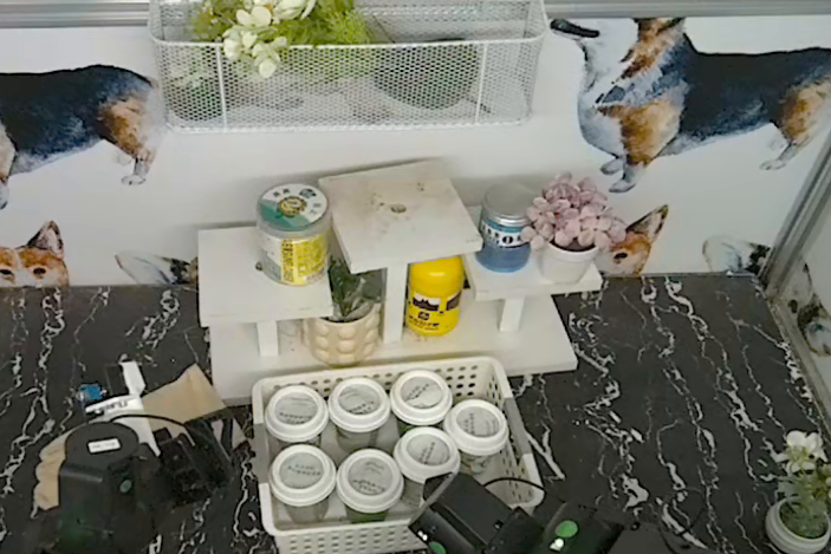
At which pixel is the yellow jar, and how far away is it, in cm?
(435, 285), 108.4 cm
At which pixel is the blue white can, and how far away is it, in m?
(502, 246), 1.001 m
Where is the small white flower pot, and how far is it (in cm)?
(799, 523), 94.2 cm
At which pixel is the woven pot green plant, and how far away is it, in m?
(349, 332), 1.079 m
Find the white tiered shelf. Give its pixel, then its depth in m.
(407, 287), 1.086 m
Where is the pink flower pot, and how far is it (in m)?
(567, 222), 0.943 m
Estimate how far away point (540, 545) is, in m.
0.617
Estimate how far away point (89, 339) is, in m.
1.191
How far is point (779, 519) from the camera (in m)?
0.956
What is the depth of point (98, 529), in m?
0.669
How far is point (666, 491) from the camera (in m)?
1.026
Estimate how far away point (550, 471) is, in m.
1.043
